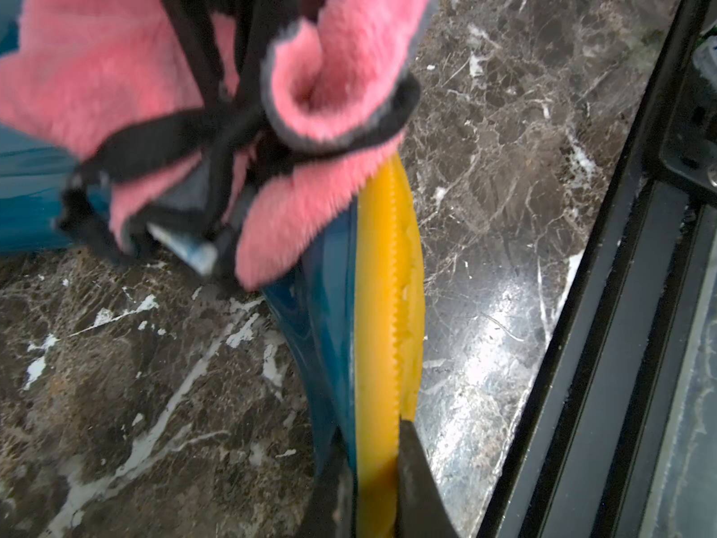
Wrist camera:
What is the depth value of point x=443, y=455?

14 centimeters

distance from point x=369, y=21 to point x=256, y=362?

14 centimeters

Depth of point x=608, y=58 from the viewer?

20 centimeters

What's the depth of point x=602, y=483 in this frame?

14 centimeters

Range to point x=565, y=301?

16 centimeters

whats closer to the camera point x=369, y=21 or point x=256, y=362

Point x=369, y=21

Can you estimate how far point x=565, y=301 is from point x=602, y=483?

8 centimeters

